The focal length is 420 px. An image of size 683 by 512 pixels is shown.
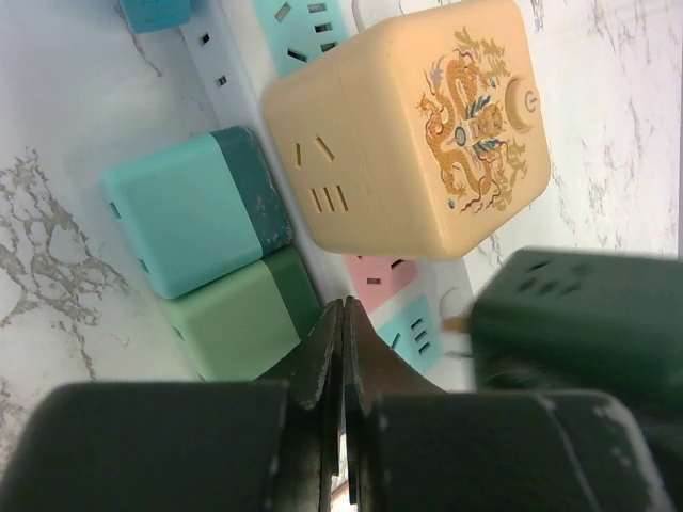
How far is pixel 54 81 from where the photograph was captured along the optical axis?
11.9 centimetres

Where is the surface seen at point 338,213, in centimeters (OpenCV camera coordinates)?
(-0.2, -1.2, 12.0)

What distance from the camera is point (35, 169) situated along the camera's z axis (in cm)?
11.7

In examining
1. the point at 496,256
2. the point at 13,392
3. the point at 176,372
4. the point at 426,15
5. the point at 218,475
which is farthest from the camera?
the point at 496,256

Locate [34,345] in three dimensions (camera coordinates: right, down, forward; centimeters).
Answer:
(-9.0, 2.5, 11.9)

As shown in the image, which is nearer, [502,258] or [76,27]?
[76,27]

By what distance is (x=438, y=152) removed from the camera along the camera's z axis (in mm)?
93

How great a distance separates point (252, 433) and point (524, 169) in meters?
0.11

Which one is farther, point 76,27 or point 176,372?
point 176,372

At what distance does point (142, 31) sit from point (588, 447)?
15.3 cm

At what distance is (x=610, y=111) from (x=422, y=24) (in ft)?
1.24

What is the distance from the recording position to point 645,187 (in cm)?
45.2

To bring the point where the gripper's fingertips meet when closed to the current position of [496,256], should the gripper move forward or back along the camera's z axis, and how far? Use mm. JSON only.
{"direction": "forward", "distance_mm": 121}

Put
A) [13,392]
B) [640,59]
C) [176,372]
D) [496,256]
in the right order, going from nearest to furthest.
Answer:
[13,392] → [176,372] → [496,256] → [640,59]

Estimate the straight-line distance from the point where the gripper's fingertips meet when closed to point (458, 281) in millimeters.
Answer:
77

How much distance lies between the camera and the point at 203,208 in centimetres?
12.3

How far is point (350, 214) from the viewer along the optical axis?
116 mm

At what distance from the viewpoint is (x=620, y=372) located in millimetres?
100

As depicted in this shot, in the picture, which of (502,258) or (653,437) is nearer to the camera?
(653,437)

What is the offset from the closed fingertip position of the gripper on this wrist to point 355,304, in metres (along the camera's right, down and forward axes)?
(0.004, -0.003, -0.011)

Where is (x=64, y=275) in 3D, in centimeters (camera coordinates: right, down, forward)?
(-8.4, 0.6, 12.3)

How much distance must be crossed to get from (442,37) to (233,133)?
0.228 ft

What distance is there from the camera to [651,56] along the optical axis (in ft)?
1.45

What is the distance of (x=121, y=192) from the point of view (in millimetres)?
111

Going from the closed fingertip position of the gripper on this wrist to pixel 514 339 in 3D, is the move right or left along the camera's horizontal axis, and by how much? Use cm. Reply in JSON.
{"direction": "right", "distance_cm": 5.0}

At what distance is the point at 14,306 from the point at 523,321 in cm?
14.4

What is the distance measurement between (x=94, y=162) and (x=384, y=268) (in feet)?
0.35
